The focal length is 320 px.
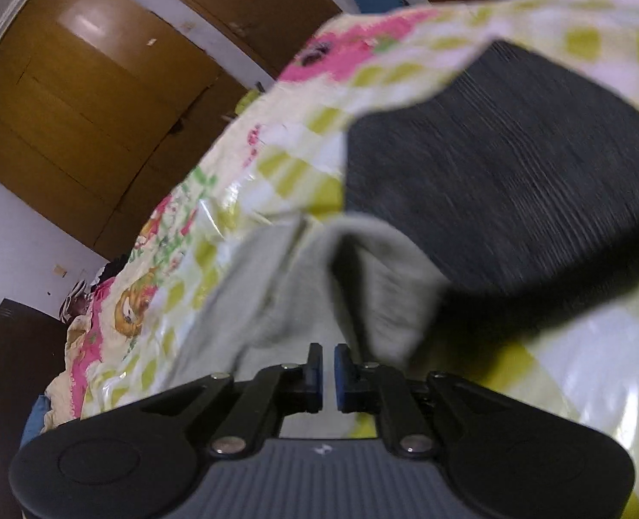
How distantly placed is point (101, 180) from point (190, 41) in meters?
1.10

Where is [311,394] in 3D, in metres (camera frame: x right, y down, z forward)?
(-0.002, 0.038, 0.084)

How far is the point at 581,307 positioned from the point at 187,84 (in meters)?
2.20

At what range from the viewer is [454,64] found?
0.27 meters

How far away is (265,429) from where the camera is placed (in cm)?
6.1

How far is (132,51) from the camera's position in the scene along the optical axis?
145.3 centimetres

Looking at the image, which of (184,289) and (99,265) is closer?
(184,289)

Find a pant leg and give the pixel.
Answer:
(310, 283)

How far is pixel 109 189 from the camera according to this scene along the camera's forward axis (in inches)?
70.85

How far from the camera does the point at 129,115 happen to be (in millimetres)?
1643

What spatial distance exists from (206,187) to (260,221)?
470 mm

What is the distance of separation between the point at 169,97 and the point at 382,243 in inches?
83.81

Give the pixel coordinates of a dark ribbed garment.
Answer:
[520, 171]

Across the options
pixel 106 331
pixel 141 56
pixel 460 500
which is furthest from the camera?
pixel 141 56

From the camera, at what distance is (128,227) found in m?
1.95

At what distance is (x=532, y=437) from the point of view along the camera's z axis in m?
0.05

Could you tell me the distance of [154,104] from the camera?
5.509 feet

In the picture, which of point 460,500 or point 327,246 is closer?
point 460,500

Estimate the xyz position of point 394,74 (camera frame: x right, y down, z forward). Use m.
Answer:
(0.100, -0.252, 0.368)
